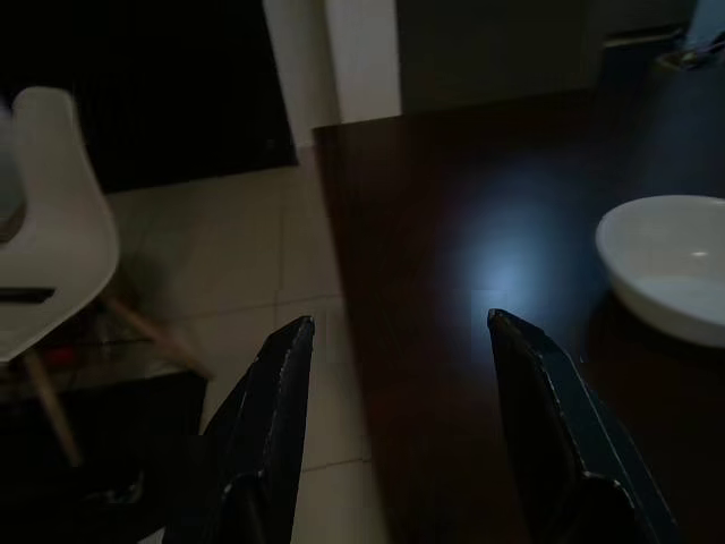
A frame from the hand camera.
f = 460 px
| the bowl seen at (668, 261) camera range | 33.5 cm. |
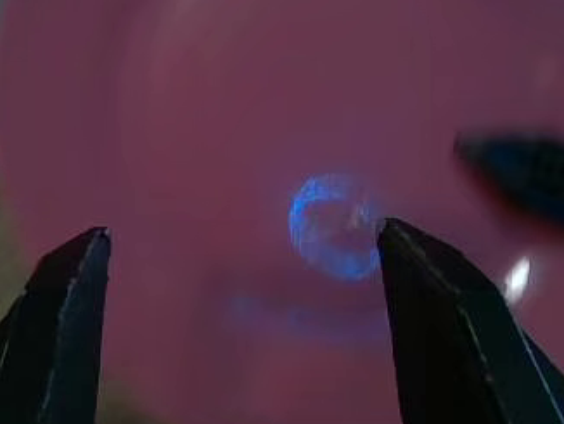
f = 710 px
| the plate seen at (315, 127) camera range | 21.9 cm. |
